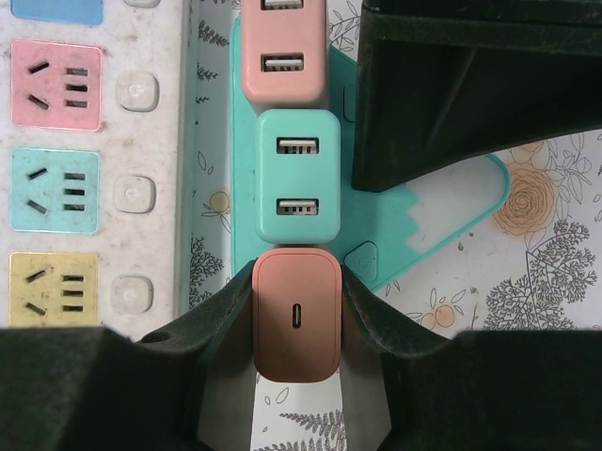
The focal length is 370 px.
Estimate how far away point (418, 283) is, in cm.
20.1
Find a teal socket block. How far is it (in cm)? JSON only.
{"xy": [55, 183], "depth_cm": 14.8}
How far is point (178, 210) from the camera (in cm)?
15.6
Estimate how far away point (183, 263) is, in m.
0.168
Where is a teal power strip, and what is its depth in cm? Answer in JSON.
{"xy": [377, 225], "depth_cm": 15.4}
